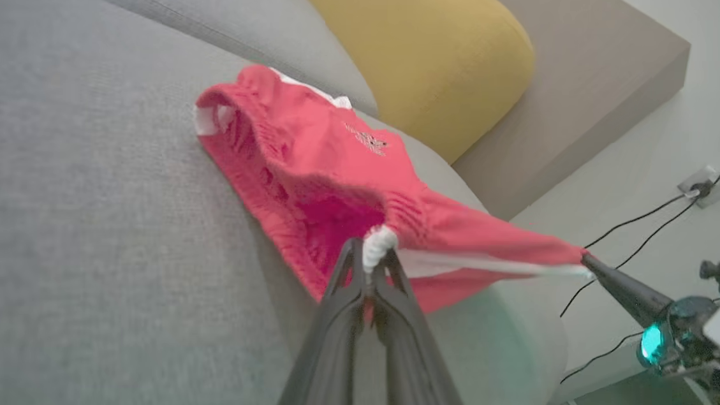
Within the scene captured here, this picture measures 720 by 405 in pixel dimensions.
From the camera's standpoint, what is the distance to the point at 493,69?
0.747m

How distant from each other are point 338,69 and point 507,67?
40.9cm

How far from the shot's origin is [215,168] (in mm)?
201

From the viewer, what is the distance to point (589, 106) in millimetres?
786

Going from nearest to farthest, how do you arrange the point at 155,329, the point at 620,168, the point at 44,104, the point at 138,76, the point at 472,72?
the point at 155,329 → the point at 44,104 → the point at 138,76 → the point at 472,72 → the point at 620,168

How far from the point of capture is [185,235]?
156 millimetres

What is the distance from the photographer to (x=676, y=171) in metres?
0.817

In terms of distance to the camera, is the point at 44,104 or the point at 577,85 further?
the point at 577,85

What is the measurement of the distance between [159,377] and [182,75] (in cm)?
22.8

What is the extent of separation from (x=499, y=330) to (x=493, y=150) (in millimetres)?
729

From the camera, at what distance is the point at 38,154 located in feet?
0.455

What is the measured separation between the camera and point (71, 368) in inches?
3.91

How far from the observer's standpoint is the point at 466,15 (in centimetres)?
70.4

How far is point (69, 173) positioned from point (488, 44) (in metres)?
0.774

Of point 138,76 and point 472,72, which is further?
point 472,72

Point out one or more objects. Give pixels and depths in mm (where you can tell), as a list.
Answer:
- yellow cushion (430, 49): 742 mm
- garment (315, 165)
- wall socket (701, 187)

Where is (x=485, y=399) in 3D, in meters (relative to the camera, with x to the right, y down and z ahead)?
(0.100, 0.157, 0.232)

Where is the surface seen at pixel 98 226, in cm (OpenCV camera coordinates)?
(-11.4, 1.1, 13.4)
